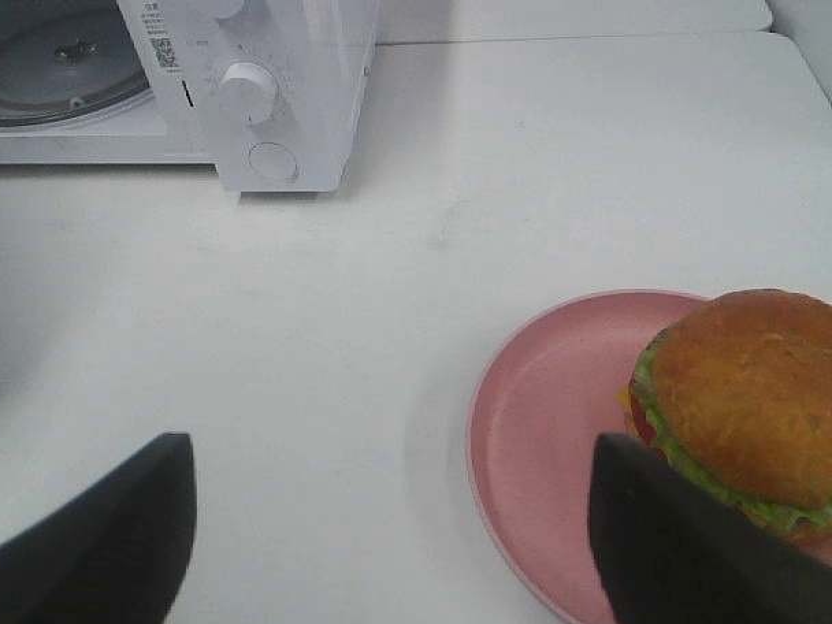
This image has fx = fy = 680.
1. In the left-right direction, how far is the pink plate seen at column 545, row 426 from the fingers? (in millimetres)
Right 90 millimetres
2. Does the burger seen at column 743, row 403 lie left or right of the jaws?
Right
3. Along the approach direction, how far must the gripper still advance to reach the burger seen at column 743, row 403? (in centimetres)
Approximately 13.4 centimetres
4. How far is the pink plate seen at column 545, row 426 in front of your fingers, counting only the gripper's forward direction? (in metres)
Approximately 0.232 metres
